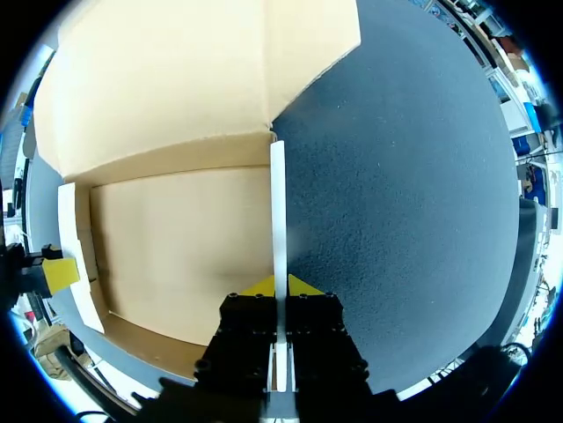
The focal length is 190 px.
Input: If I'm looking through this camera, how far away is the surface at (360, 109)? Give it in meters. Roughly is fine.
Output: About 0.11 meters.
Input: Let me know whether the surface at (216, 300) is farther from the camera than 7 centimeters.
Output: Yes.
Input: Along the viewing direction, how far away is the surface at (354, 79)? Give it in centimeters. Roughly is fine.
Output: About 11 centimeters.
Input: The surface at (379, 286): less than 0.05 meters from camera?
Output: No.
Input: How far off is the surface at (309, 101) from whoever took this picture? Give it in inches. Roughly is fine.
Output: About 4 inches.
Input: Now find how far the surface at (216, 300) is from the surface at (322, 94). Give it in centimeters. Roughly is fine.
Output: About 16 centimeters.
